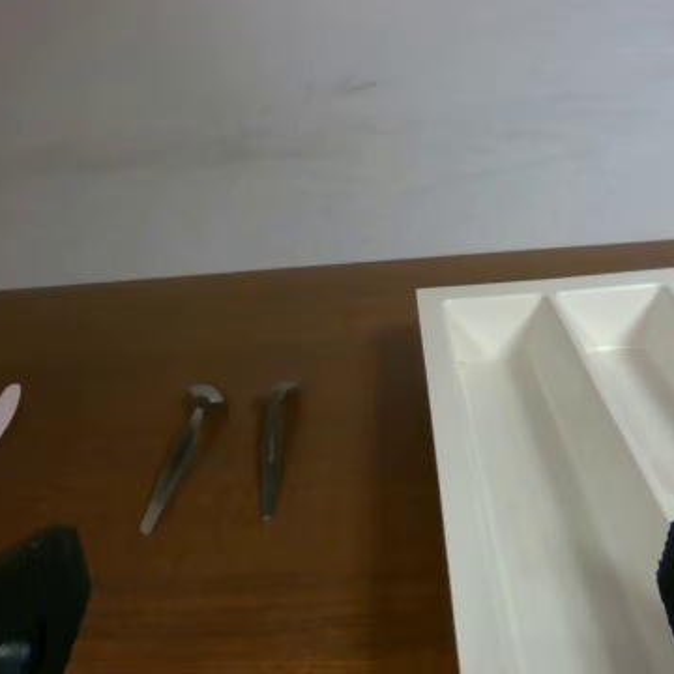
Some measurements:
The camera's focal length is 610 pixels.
Query: How far in front of the end effector tip, along its axis, is the long shiny metal handle at x=186, y=446? Reply in plain English.
Result: In the pointing direction, the distance still to close between the jaws and the long shiny metal handle at x=186, y=446 is 24.9 centimetres.
Query: what's the side-to-side gap from the fingers to the long shiny metal handle at x=186, y=446
Reply in plain English.
Result: In the left-right direction, the long shiny metal handle at x=186, y=446 is displaced from the claw by 12.4 centimetres left.
